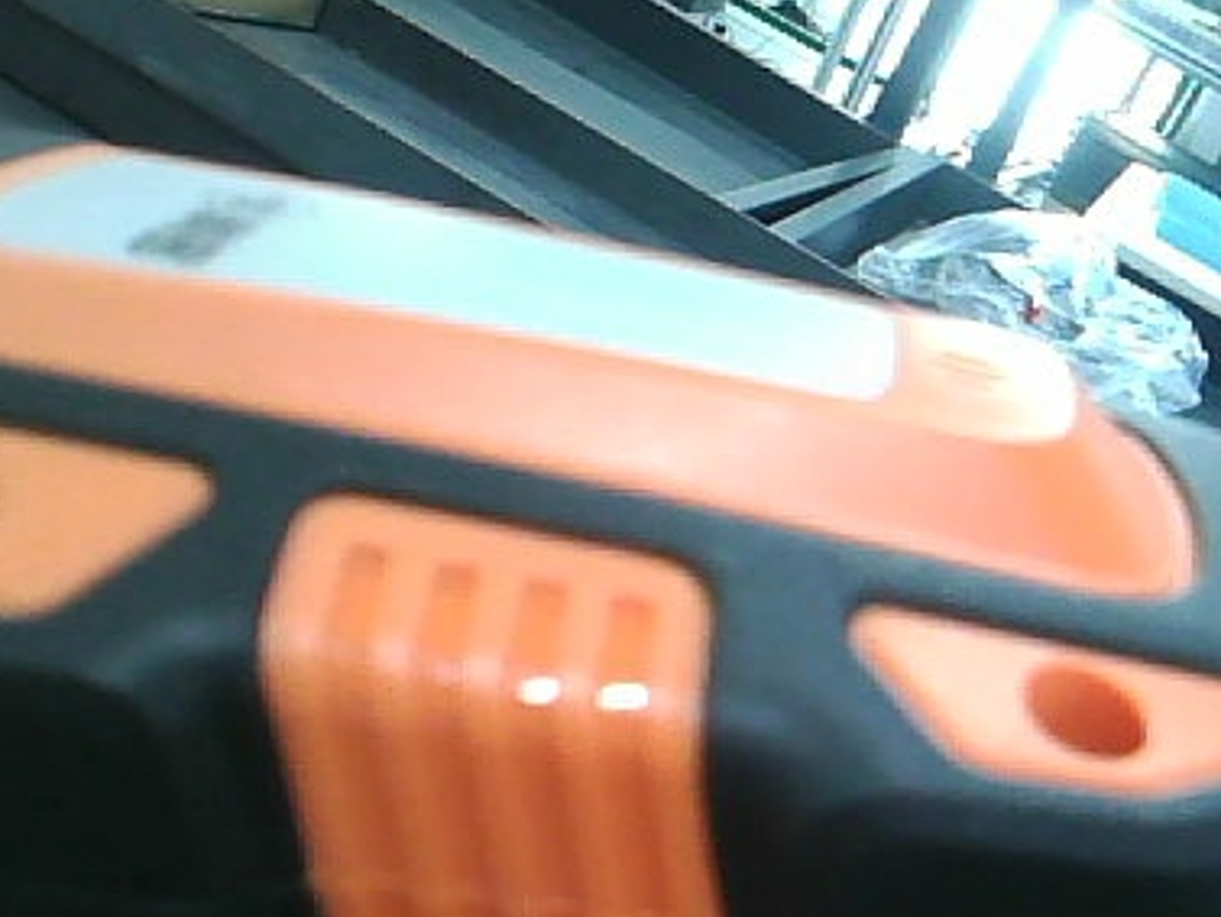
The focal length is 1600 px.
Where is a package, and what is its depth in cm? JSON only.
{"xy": [1012, 270], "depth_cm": 145.1}
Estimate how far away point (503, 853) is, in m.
0.069
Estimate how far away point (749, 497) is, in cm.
7.4
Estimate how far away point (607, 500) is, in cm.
7.2
